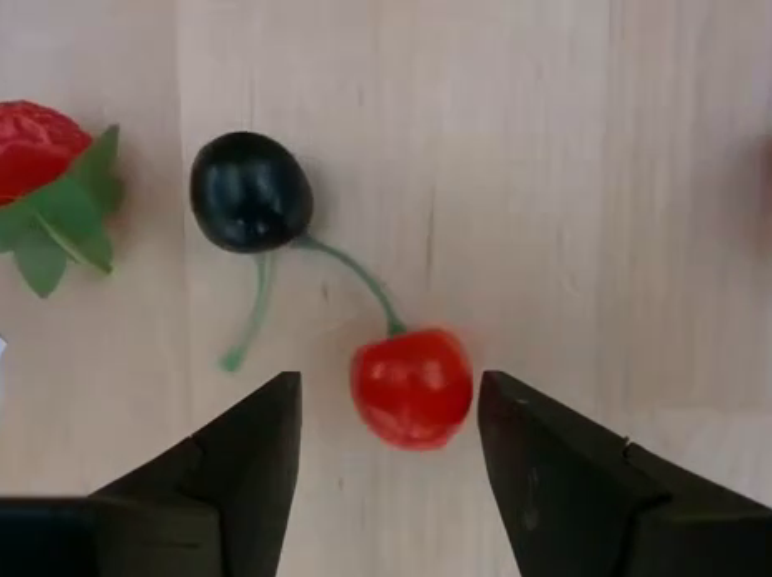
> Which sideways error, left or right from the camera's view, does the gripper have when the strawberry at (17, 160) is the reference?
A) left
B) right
B) right
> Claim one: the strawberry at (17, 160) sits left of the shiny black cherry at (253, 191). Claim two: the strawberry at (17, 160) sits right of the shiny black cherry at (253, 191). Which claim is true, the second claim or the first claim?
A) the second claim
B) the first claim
B) the first claim
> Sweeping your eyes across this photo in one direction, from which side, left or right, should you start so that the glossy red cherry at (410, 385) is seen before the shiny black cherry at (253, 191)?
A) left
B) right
B) right
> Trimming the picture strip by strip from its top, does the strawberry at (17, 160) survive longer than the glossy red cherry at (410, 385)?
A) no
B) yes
A) no
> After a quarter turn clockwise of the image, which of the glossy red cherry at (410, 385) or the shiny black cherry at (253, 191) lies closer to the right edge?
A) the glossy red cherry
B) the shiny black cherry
B) the shiny black cherry
